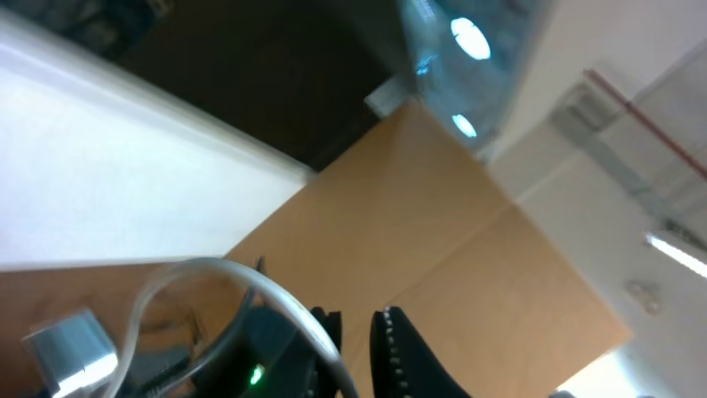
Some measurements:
Report the depth value at point <98, 295>. Tell me briefly.
=> Somewhere near 2.2 ft.
Report the depth value at point <589, 231>. Tell me briefly.
=> Somewhere near 11.1 ft.
Report the depth value at point <661, 180>. Tell me briefly.
=> Somewhere near 9.8 ft.
Report the depth value at point <530, 95>. Tell me briefly.
=> Somewhere near 7.1 ft.
